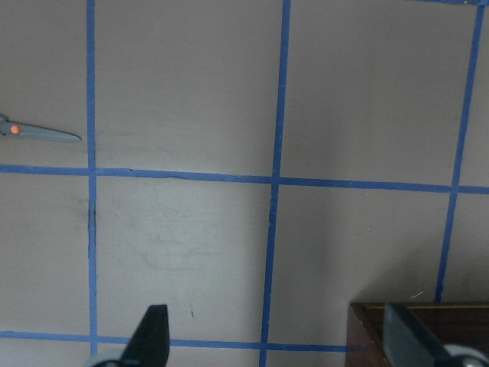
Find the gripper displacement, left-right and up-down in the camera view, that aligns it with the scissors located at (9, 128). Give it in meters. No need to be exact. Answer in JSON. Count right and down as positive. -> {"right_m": -0.32, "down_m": -0.10}
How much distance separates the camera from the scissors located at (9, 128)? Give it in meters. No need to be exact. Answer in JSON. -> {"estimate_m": 0.45}
